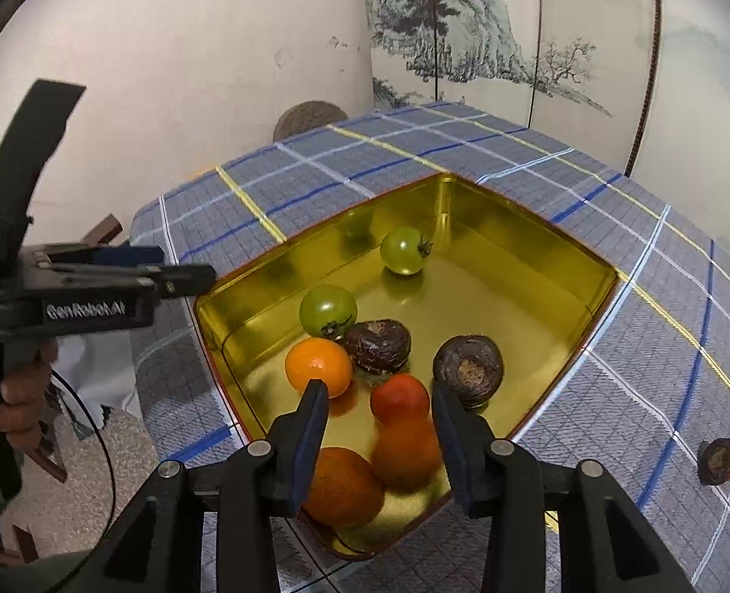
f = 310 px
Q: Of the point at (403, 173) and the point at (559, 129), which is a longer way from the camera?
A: The point at (559, 129)
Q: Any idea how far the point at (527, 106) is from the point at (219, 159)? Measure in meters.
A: 1.443 metres
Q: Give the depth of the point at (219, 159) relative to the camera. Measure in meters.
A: 1.389 metres
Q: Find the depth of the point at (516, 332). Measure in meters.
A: 0.196 metres
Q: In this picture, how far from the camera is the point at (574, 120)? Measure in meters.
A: 0.697 metres
